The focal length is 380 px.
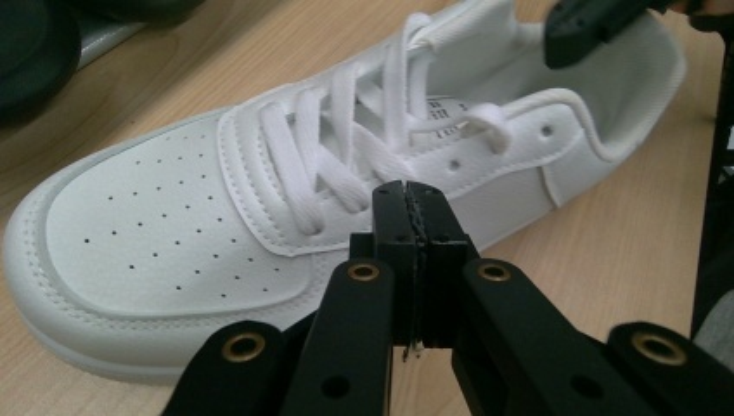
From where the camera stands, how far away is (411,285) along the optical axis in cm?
7.9

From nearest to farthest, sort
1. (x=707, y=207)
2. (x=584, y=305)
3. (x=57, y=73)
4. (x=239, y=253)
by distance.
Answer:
1. (x=239, y=253)
2. (x=57, y=73)
3. (x=584, y=305)
4. (x=707, y=207)

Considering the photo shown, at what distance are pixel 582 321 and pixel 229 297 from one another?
7.52 inches

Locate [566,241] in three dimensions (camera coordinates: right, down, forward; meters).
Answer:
(0.121, 0.020, 0.227)

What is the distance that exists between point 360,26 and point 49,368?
24.7 cm

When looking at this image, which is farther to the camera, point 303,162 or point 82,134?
point 82,134

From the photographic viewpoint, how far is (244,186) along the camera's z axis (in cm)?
12.9

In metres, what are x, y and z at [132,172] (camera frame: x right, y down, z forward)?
(-0.083, -0.013, 0.131)

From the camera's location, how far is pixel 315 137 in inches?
5.11

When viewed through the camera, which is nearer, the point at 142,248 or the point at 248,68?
the point at 142,248

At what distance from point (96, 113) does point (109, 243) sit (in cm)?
10.1

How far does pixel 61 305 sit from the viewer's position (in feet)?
0.366

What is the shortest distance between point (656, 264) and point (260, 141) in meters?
0.254

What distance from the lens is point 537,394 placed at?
0.046 metres

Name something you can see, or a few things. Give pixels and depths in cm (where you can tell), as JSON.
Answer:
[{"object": "laces", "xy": [338, 148]}, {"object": "sneaker", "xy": [172, 226], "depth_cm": 12.6}]

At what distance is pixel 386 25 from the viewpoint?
0.865 ft

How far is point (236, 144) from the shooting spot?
133 mm

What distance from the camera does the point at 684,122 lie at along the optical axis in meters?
0.307
